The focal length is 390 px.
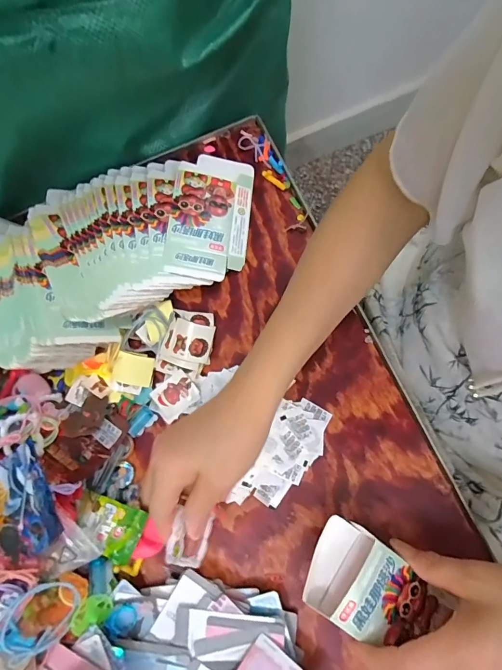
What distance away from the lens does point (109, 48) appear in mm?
271

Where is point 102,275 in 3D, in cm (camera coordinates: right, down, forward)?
(-14.0, -5.6, 36.7)

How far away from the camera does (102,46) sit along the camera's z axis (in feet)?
0.877

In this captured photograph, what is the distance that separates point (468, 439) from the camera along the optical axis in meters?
0.373

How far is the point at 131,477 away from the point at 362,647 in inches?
9.16

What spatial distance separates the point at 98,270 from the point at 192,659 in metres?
0.342

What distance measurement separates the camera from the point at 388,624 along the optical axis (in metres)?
0.284

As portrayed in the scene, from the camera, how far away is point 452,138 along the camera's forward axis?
269 mm

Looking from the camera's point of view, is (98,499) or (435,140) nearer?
(435,140)

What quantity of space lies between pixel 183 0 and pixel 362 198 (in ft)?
0.651

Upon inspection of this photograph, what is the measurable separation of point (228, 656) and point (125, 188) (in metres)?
0.434

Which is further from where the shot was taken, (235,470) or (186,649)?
(186,649)

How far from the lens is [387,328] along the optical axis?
1.415ft

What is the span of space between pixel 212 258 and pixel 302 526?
0.270m

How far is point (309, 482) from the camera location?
353mm

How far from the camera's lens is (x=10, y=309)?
0.344m

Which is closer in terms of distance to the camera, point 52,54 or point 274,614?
point 52,54

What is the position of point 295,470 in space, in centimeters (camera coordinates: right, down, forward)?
(4.0, 12.4, 35.5)

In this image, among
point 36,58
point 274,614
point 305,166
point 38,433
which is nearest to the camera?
point 36,58

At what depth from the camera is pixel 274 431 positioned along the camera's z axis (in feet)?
1.182

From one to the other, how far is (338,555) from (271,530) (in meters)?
0.069

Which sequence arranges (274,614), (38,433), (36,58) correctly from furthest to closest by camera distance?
1. (38,433)
2. (274,614)
3. (36,58)

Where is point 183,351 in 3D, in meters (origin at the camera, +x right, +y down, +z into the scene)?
(-0.067, 0.016, 0.383)
